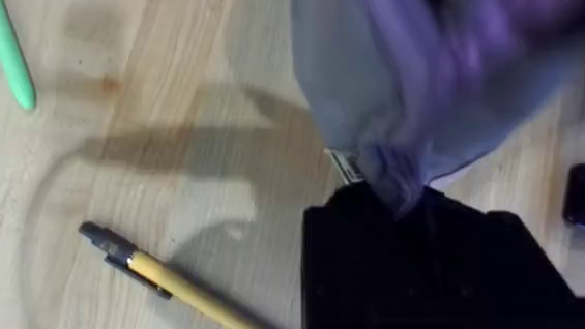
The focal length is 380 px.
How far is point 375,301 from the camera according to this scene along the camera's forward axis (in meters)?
0.117

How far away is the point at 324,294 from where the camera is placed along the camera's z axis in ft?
0.404

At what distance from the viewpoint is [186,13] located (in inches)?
9.30

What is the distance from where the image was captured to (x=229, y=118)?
0.776 feet

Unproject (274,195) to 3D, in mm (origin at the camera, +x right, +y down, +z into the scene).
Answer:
(-11, 19, 238)

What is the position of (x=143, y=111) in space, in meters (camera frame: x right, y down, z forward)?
(-0.090, -0.032, 0.227)

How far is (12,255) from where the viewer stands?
0.209 metres

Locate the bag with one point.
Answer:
[421, 87]

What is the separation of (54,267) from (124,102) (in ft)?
0.332

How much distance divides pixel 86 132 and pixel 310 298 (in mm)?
171

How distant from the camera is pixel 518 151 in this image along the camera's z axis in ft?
0.896

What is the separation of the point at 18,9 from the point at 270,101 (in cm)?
15.4

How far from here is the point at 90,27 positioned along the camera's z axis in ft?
0.738

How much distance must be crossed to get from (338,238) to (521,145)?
0.661ft

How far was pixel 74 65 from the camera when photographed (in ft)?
0.728

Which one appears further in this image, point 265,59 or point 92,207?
point 265,59
